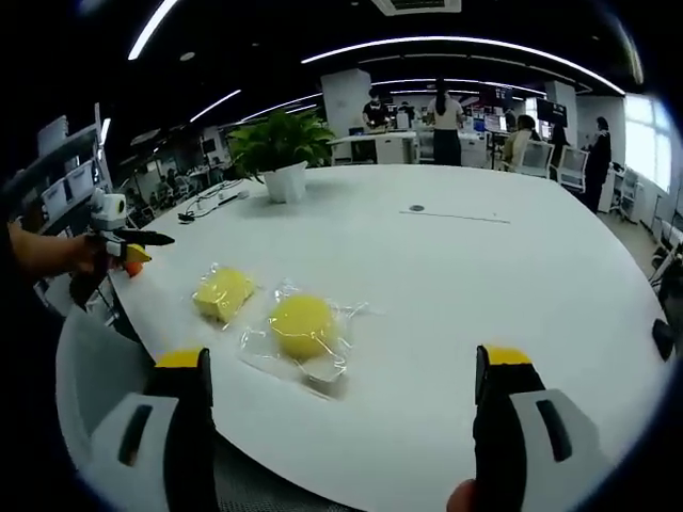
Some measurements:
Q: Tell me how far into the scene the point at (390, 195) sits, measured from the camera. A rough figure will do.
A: Looks like 28 inches.
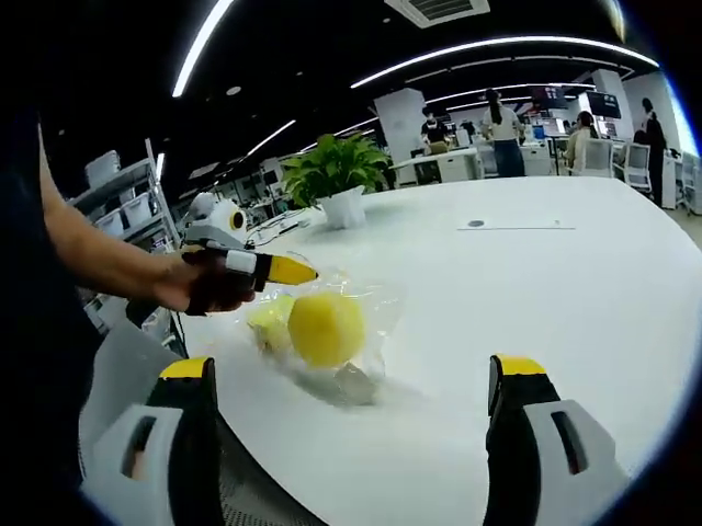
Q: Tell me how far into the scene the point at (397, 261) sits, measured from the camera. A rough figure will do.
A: Looks like 19 inches.
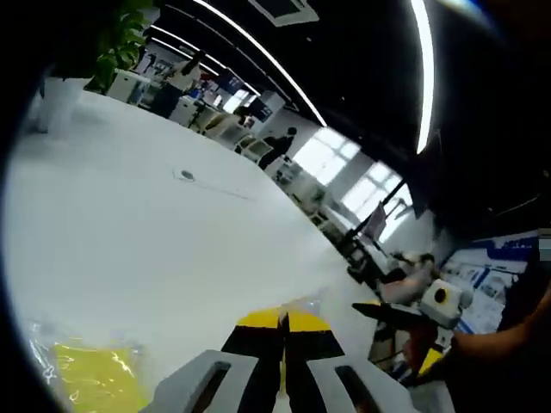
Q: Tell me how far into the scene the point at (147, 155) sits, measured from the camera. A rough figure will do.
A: Looks like 13 inches.
